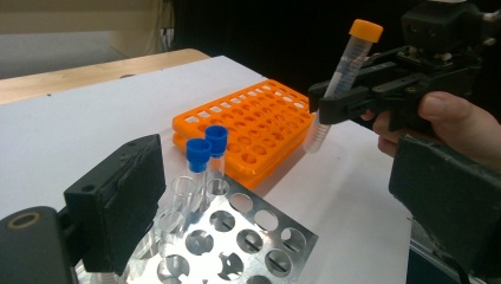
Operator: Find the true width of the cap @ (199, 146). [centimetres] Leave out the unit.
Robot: 1.4
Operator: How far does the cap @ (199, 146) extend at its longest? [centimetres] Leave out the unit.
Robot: 2.2
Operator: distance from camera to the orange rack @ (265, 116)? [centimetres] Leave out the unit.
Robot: 36.4
